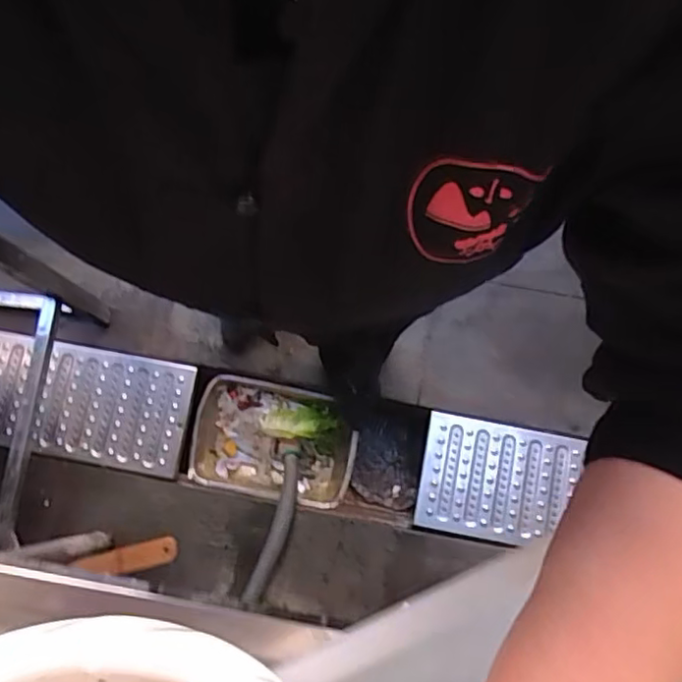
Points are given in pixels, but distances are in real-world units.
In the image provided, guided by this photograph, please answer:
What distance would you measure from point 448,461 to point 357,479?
229 mm

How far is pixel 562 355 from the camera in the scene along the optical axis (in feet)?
4.66

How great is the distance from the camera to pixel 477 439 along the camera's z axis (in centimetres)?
132.3

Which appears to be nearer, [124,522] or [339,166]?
[339,166]

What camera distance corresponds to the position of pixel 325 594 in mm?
1273

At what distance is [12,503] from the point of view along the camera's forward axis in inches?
42.54

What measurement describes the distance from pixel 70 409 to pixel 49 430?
6.0 cm

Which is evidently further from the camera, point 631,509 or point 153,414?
point 153,414

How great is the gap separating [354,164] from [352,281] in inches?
2.96

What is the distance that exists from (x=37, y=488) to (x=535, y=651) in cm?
129.3

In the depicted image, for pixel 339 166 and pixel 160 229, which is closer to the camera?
pixel 339 166

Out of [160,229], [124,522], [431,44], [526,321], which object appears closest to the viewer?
[431,44]

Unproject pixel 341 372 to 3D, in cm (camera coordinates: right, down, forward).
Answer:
(0.1, 6.8, 131.7)

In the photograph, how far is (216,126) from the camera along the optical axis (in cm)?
22.9

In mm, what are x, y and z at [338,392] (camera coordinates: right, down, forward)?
(-5, 110, 1325)

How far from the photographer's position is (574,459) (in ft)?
4.31

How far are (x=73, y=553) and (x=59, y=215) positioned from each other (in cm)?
99.0

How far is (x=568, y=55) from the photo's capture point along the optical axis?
177 mm

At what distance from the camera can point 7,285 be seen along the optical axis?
143.2 cm

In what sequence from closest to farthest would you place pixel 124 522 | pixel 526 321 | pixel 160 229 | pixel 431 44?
pixel 431 44, pixel 160 229, pixel 124 522, pixel 526 321

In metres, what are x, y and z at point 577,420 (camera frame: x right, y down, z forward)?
(0.517, 0.173, 1.357)

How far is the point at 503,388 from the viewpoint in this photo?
135.8cm

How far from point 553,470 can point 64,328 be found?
42.81 inches
